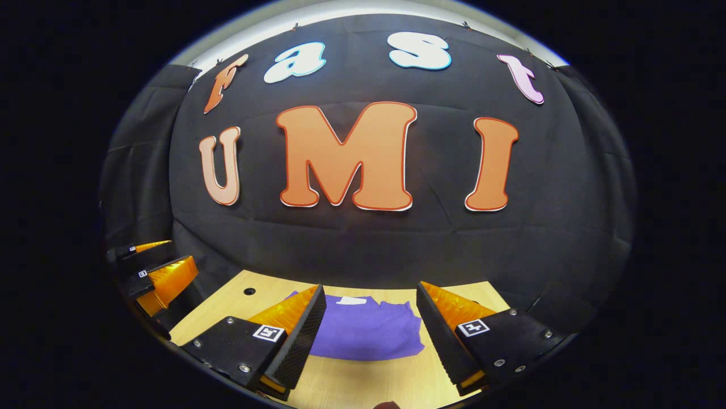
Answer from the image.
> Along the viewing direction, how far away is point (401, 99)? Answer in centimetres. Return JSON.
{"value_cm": 35.0}
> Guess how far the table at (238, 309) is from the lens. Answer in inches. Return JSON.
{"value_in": 17.0}
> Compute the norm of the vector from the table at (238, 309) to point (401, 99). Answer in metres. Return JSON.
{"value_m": 0.873}
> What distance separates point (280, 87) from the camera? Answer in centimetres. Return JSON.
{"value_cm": 35.8}
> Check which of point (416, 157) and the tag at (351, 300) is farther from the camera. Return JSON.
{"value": "tag at (351, 300)"}
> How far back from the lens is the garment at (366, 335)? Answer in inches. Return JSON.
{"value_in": 15.7}
